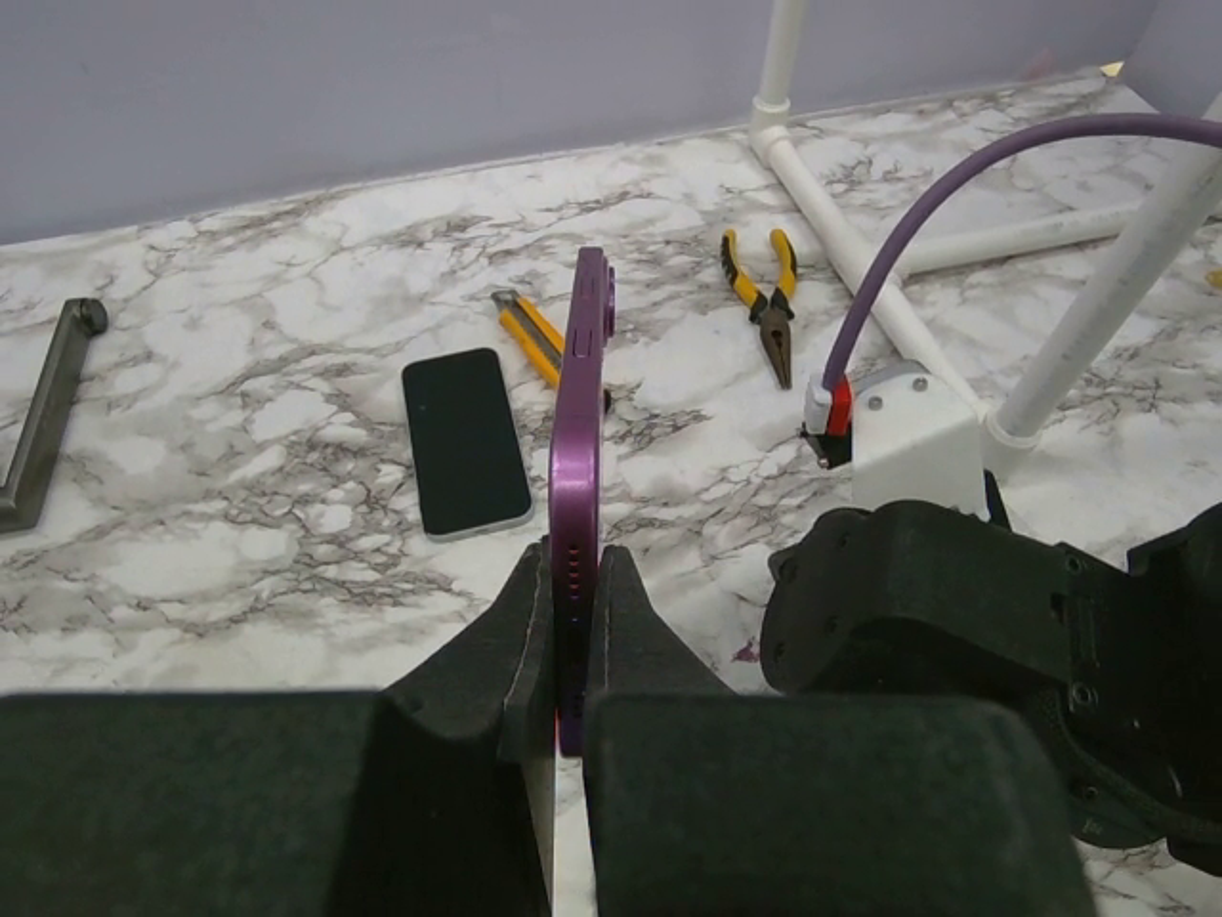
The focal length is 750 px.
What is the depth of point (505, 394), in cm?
51.8
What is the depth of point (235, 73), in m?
0.582
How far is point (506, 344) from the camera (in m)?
0.558
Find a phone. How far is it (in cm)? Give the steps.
Pixel: (472, 482)
Endpoints: (412, 455), (517, 433)
Size in pixels = √((517 - 412)² + (455 - 433)²) = 107 px
True size ≈ 7.0 cm
Distance = focal length · true size / size in pixels = 750 · 7.0 / 107 = 49.1 cm
